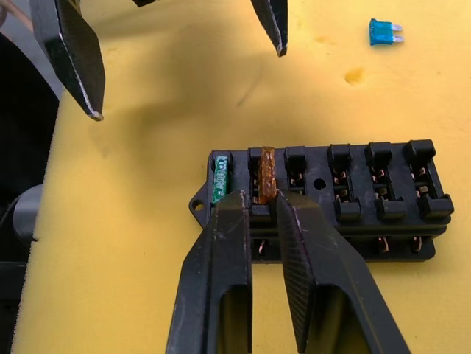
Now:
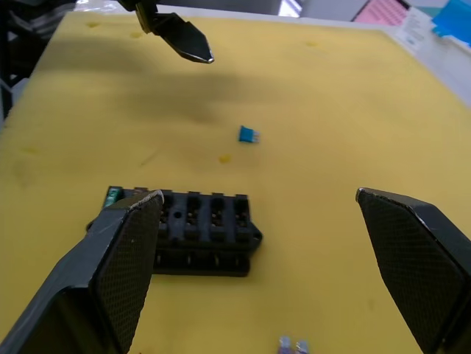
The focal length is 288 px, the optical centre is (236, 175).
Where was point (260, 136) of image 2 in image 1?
[405, 32]
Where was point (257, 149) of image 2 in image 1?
[405, 53]
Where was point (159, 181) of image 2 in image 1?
[268, 125]
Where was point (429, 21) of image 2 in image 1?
out of view
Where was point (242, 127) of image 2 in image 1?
[373, 22]
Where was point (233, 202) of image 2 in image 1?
[403, 152]
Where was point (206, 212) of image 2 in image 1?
[363, 175]
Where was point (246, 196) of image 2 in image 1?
[429, 142]
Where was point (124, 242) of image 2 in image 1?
on the gripper
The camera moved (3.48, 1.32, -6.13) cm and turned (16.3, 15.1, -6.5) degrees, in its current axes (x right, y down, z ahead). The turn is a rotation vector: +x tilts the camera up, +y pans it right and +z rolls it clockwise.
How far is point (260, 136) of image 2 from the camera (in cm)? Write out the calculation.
Same point in image 1: (405, 32)
Lens distortion: small
Corrected for the turn = (405, 32) rotated by (-16.3, -15.1, 6.5) degrees = (314, 145)
Disparity in x = 314 - 260 = 54 px
Pixels from centre = 314 - 236 = 78 px
Depth = (focal length * move right - pixels from centre * move ahead) / disparity = (288 * 3.48 - 78 * (-6.13)) / 54 = (1002.24 - (-478.14)) / 54 = 1480.38 / 54 = 27.4 cm
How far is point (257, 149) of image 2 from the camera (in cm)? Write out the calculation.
Same point in image 1: (405, 53)
Lens distortion: small
Corrected for the turn = (405, 53) rotated by (-16.3, -15.1, 6.5) degrees = (314, 162)
Disparity in x = 314 - 257 = 57 px
Pixels from centre = 314 - 236 = 78 px
Depth = (focal length * move right - pixels from centre * move ahead) / disparity = (288 * 3.48 - 78 * (-6.13)) / 57 = (1002.24 - (-478.14)) / 57 = 1480.38 / 57 = 26.0 cm
